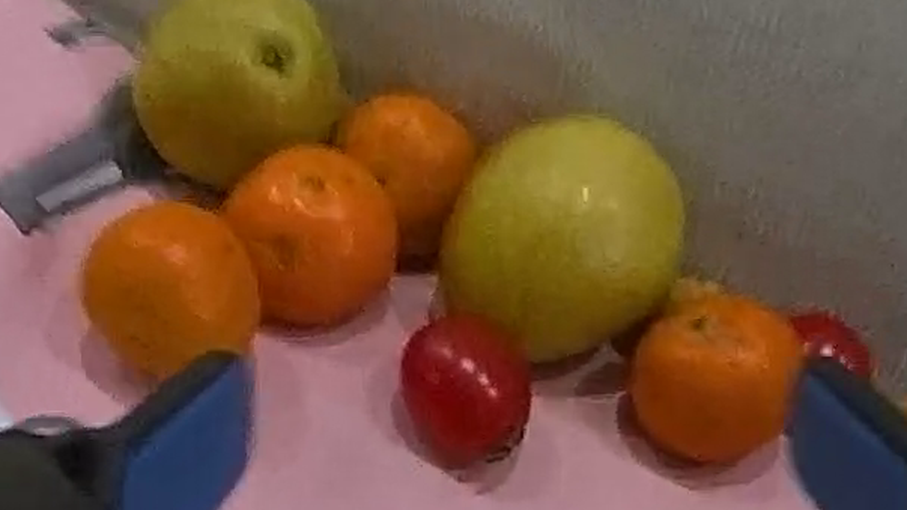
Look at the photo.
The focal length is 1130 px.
(1) need width of the red fruit at (465,388)
Measure in m.
Solution: My estimate is 0.031 m.
(2) How far does the red fruit at (465,388) lie from the point of view of this shot (m)?
Solution: 0.247 m or so.
